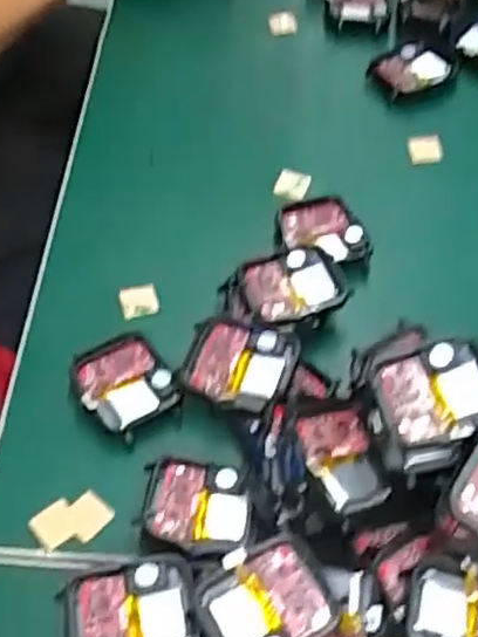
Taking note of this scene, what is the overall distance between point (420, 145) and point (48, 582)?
283 millimetres

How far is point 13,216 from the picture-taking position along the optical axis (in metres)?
0.59

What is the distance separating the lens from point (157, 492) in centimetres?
30.3

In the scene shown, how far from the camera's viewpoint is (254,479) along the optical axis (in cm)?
30.0

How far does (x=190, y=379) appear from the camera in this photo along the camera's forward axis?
1.076ft

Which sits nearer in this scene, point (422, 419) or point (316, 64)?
point (422, 419)

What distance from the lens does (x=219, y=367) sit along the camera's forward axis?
1.092 feet

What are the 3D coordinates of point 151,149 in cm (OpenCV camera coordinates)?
(-5.5, -10.5, 51.7)

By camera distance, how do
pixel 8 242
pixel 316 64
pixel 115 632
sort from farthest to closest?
pixel 8 242
pixel 316 64
pixel 115 632

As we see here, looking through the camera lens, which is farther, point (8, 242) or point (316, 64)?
point (8, 242)

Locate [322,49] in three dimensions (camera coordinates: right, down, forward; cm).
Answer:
(4.9, -15.8, 49.2)

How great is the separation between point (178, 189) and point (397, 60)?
0.15 m

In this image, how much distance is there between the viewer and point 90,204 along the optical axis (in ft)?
1.71

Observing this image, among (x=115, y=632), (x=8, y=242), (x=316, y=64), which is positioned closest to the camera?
(x=115, y=632)

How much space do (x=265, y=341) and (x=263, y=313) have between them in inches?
0.71

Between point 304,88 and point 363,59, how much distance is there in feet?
0.12

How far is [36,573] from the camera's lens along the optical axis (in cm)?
29.5

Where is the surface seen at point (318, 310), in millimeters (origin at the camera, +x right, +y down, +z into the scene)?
(34, -3, 350)

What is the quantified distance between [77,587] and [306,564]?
3.10 inches

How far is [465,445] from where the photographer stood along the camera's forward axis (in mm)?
271

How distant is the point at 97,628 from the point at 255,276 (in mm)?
163

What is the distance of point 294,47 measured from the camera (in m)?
0.50

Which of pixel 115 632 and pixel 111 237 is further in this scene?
pixel 111 237
